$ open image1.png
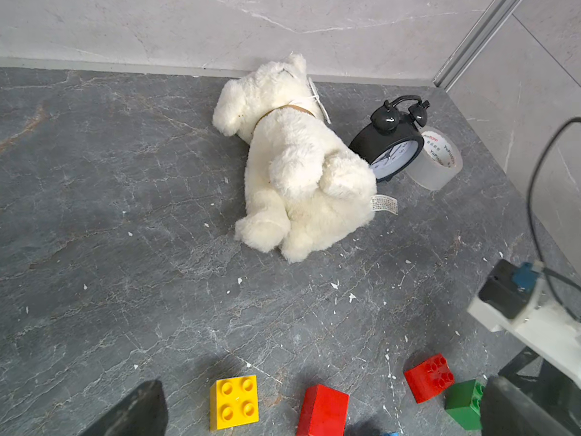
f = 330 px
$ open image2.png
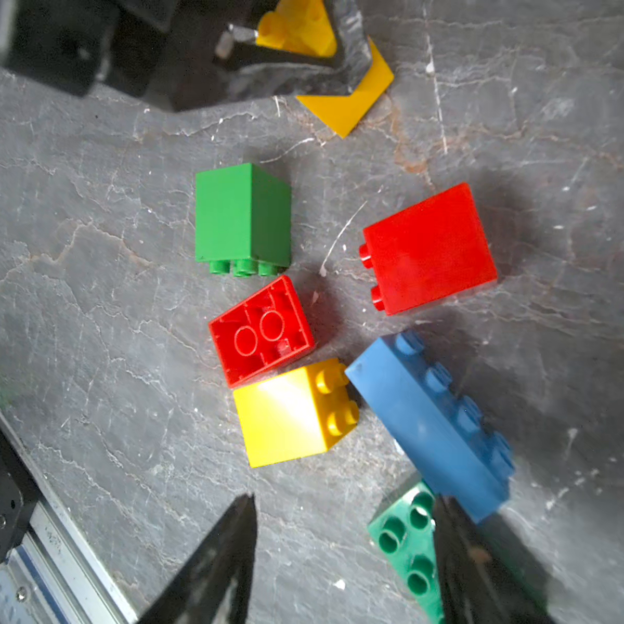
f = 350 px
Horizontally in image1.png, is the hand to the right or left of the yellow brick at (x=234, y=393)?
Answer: right
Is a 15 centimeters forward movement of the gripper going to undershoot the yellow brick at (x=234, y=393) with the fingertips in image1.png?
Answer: no
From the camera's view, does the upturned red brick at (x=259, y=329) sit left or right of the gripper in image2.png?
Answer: left
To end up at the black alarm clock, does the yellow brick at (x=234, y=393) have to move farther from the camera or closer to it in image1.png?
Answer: farther
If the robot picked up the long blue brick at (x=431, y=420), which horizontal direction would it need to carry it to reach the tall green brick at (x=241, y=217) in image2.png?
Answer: left
